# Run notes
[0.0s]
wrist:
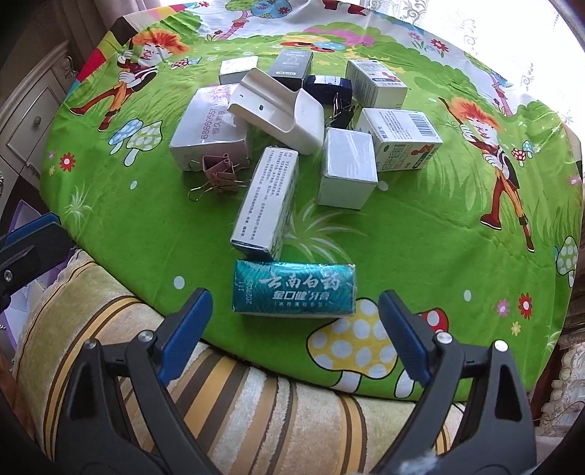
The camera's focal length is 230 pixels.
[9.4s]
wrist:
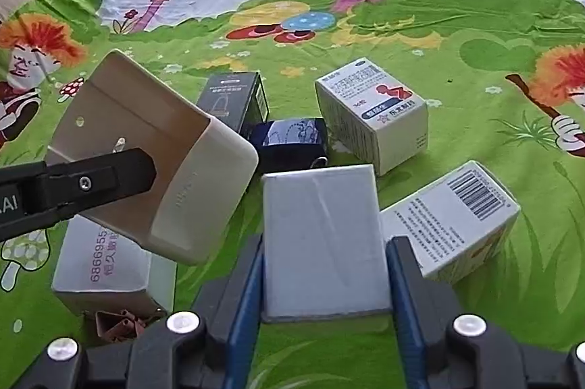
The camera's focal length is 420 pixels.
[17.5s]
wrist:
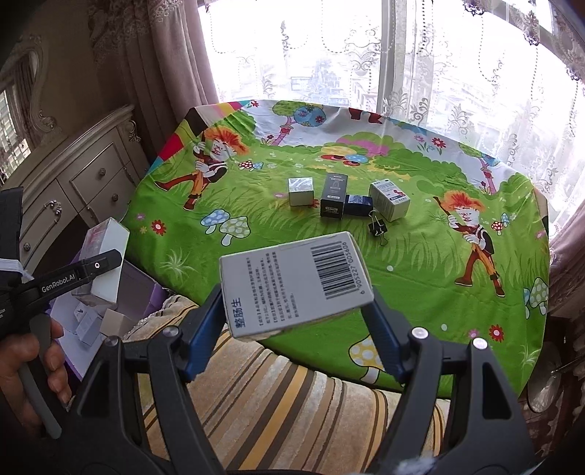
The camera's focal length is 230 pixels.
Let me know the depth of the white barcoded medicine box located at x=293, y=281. 97 mm.
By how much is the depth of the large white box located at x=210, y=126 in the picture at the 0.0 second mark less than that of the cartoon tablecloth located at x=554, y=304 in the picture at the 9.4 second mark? 24 mm.
